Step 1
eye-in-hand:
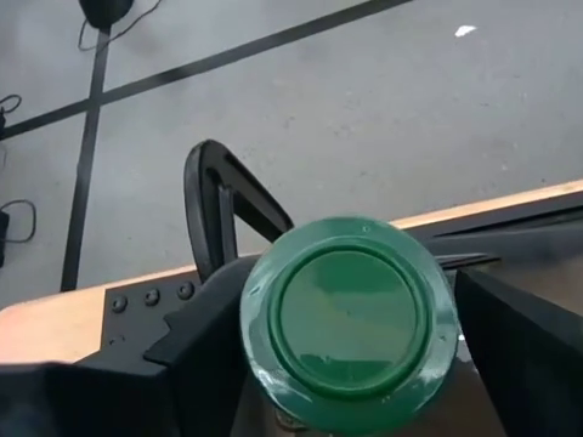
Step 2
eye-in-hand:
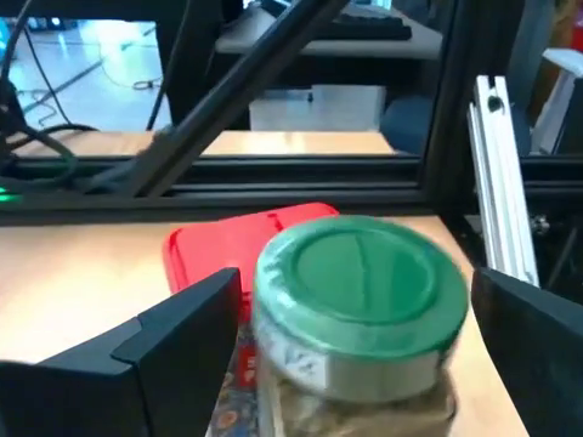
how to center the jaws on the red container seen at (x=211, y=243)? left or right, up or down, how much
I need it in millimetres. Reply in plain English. Jog 46mm left and 4mm up.
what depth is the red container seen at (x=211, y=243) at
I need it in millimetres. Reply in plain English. Roughly 131mm from the viewpoint.
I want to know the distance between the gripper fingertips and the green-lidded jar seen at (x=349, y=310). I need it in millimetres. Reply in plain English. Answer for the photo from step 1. Estimated at 28mm.
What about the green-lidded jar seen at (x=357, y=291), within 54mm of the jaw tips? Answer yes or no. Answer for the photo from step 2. Yes.
